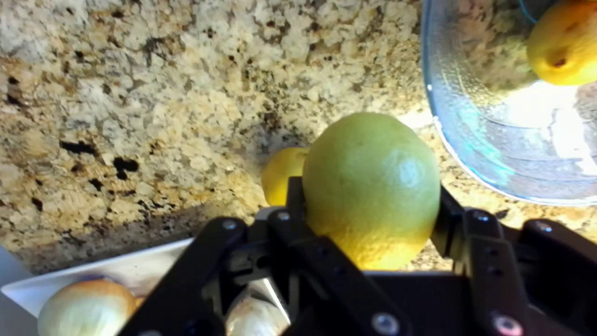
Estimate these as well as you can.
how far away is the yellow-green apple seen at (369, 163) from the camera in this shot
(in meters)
Approximately 0.123 meters.
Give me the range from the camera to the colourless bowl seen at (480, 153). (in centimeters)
About 24.0 centimeters from the camera.
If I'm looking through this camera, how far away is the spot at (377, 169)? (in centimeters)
Maybe 12.2 centimeters.
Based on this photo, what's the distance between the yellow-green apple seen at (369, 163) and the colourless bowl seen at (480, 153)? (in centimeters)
15.4 centimeters
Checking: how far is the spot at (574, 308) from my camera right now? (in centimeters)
About 10.6 centimeters from the camera.
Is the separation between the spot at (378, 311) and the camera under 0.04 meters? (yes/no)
no
